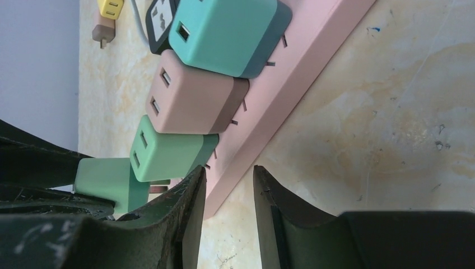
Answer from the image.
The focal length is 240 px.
In standard pixel coordinates, does the pink power strip have a smaller x-coordinate than the plug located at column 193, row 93?
No.
If I rotate the picture 90 degrees clockwise, is the gripper above or below the pink power strip?
Above.
